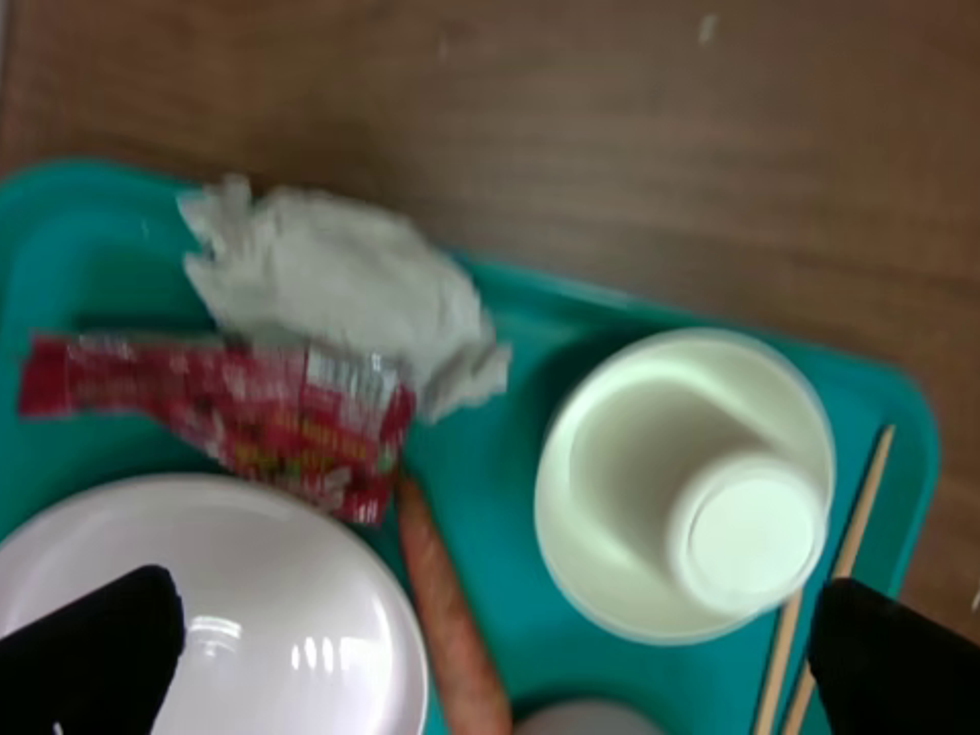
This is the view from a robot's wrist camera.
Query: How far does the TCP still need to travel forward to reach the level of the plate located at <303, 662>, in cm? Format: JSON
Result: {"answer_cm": 12.8}
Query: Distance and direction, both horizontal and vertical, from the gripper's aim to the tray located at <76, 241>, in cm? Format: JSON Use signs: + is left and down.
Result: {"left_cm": 15.9, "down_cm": -0.6}
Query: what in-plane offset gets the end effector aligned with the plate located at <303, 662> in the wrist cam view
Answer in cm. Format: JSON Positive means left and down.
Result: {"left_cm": 8.3, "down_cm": 16.6}
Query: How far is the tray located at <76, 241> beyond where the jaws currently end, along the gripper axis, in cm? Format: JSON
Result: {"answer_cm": 17.3}
